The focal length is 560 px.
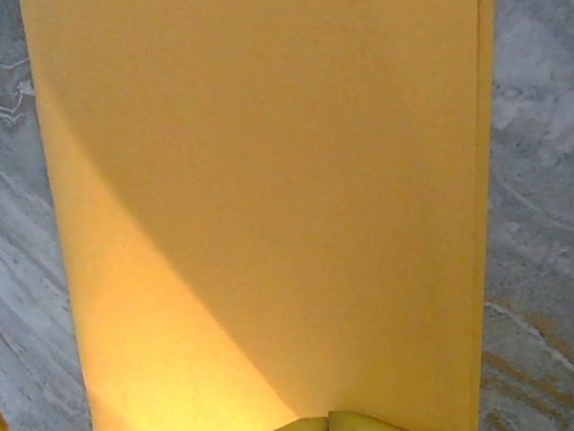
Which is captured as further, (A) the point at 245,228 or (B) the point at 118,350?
(B) the point at 118,350

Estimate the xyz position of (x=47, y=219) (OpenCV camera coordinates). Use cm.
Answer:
(-6.2, 0.1, 15.0)

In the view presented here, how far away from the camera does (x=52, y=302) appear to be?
0.157 m

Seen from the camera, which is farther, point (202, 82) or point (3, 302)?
point (3, 302)

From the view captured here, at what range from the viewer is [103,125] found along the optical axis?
12.0cm

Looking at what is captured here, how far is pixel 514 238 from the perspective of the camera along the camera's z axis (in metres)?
0.068

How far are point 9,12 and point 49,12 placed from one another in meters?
0.022

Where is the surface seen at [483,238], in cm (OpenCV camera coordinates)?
(2.5, 0.3, 7.0)

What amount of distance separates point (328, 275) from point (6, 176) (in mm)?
115

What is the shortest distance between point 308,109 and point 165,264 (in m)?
0.049

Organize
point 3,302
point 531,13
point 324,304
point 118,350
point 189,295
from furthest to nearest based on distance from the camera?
point 3,302 > point 118,350 > point 189,295 > point 324,304 > point 531,13

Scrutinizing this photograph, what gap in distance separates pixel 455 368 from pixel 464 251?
17mm

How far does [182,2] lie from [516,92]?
0.059 metres

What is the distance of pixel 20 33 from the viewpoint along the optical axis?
0.142 meters

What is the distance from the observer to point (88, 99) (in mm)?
123

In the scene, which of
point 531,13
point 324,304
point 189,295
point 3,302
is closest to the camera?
point 531,13

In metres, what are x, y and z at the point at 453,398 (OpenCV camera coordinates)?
(0.024, 0.026, 0.077)

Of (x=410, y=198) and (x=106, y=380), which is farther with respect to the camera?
(x=106, y=380)

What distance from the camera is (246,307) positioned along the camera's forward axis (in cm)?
10.0

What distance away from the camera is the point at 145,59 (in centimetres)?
10.7

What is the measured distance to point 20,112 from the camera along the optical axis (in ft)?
0.489

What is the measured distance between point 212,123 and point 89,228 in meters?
0.051

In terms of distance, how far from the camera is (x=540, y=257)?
0.066 metres
